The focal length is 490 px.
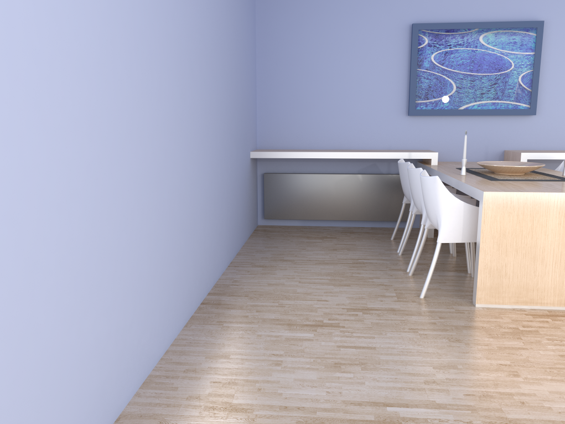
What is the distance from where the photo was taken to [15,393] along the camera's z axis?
1.28m

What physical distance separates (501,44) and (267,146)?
2.56 metres

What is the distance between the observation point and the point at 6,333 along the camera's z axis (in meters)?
1.24

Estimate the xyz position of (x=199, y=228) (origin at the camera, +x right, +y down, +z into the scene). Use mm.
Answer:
(-514, 104, 3039)

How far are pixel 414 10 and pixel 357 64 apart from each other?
2.46 ft

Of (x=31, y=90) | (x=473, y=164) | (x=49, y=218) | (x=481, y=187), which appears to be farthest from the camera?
(x=473, y=164)

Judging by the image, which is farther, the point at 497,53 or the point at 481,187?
the point at 497,53

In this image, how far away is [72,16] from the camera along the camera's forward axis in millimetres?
1523

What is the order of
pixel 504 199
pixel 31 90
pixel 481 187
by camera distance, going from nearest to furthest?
pixel 31 90 < pixel 504 199 < pixel 481 187

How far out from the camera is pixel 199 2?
9.71ft

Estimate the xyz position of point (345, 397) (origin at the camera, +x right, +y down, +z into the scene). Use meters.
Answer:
(0.26, 0.77, 2.04)

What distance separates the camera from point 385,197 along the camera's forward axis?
17.1ft

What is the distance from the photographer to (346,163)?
5270 mm

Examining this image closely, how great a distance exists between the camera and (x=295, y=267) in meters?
3.88

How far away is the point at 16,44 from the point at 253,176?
3.89 m

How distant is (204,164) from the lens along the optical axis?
123 inches

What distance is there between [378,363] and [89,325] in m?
1.33

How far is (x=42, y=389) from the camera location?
1397mm

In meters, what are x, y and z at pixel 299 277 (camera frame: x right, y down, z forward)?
(0.12, 0.48, 3.61)

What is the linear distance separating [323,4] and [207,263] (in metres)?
3.15

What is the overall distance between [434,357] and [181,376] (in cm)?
120

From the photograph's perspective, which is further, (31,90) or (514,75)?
(514,75)
